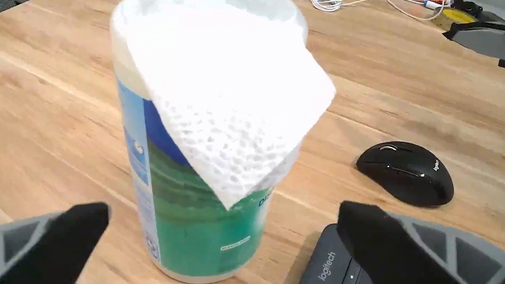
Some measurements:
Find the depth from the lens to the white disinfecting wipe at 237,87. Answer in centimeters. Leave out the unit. 15.0
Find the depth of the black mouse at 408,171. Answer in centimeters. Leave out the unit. 34.8
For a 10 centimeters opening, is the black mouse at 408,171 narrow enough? yes
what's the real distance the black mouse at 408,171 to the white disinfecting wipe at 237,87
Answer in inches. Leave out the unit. 11.0
